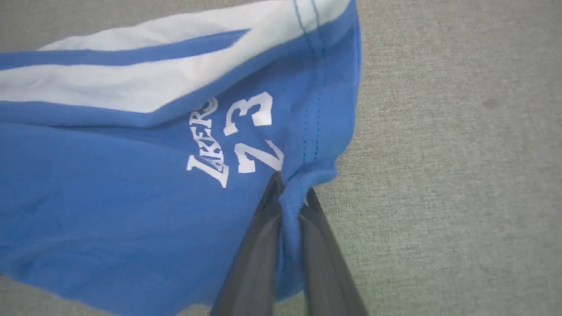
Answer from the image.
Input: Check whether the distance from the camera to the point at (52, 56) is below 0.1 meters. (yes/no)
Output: no
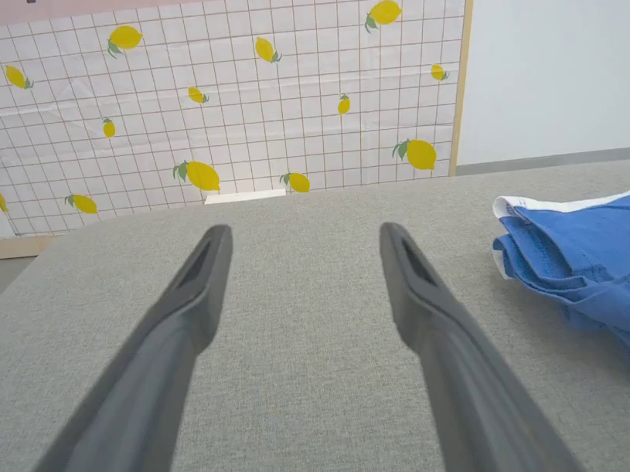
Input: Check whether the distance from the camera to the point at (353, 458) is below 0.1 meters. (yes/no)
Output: no
